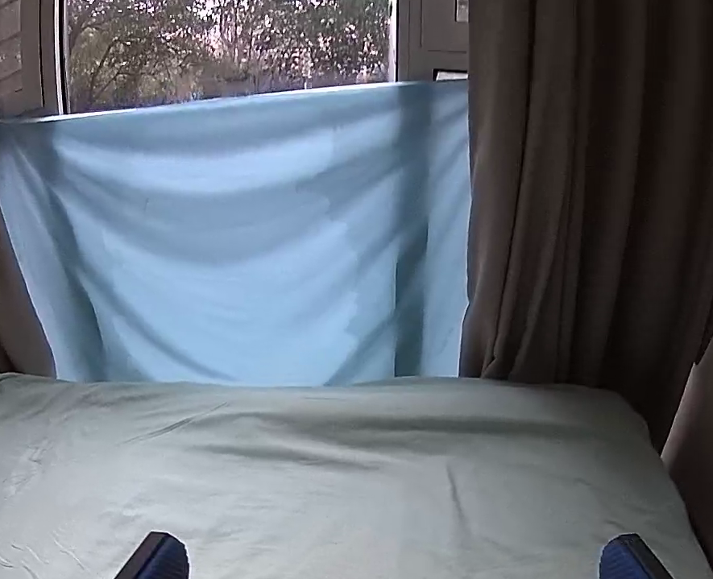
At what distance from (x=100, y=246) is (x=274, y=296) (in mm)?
470

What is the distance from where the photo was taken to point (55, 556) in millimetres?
589

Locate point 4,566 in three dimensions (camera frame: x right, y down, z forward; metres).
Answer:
(-0.590, 0.401, 0.554)

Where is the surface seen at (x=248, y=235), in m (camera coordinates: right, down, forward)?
(-0.240, -0.126, 1.087)

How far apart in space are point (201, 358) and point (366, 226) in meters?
0.533

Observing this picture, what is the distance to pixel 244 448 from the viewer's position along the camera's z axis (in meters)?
0.816

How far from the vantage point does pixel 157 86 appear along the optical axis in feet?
3.335

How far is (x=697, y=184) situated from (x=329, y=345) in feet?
2.942

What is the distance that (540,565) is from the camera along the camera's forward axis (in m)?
0.574

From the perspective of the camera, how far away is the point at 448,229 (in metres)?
1.051

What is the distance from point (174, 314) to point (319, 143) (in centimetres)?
54.0

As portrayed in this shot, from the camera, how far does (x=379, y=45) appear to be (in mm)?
962

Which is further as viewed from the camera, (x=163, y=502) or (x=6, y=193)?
(x=6, y=193)

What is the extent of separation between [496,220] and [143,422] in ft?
2.510

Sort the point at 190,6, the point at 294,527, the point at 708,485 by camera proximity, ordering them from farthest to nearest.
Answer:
the point at 190,6 → the point at 708,485 → the point at 294,527

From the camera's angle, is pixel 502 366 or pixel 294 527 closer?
pixel 294 527

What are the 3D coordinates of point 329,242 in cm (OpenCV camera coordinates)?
(-6.0, -10.4, 108.7)

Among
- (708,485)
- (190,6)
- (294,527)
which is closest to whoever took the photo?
(294,527)

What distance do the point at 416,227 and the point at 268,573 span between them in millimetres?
753

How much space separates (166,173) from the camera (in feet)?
3.439

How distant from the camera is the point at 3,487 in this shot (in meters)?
0.717

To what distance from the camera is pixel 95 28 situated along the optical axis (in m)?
0.968
